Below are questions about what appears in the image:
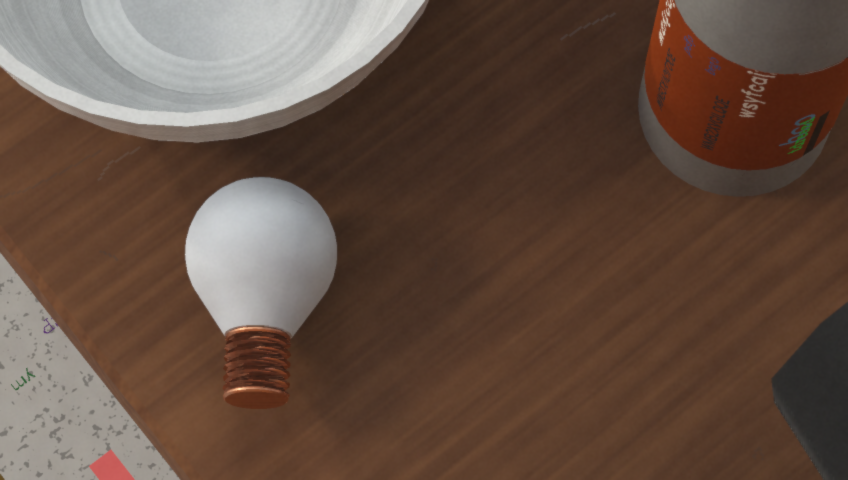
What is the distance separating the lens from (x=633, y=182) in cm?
44.3

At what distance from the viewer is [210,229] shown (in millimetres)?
408

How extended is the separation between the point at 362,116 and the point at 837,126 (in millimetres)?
107

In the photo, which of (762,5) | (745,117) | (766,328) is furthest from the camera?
(766,328)

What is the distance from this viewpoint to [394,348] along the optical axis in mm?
429

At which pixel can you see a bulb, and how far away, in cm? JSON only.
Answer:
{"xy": [260, 278], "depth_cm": 40.4}

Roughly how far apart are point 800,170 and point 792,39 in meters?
0.07

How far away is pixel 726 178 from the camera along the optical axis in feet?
1.42

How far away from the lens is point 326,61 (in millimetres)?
442

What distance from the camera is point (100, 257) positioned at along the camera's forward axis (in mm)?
436

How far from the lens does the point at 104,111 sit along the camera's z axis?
1.310ft

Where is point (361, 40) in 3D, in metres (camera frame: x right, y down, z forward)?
(-0.014, -0.044, 0.438)

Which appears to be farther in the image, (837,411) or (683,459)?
(683,459)

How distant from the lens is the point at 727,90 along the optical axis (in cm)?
39.6

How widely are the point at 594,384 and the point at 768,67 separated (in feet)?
0.27

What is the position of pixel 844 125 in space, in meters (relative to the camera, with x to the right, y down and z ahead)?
(0.095, -0.026, 0.448)

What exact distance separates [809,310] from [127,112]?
0.501 feet

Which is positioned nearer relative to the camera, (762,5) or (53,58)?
(762,5)
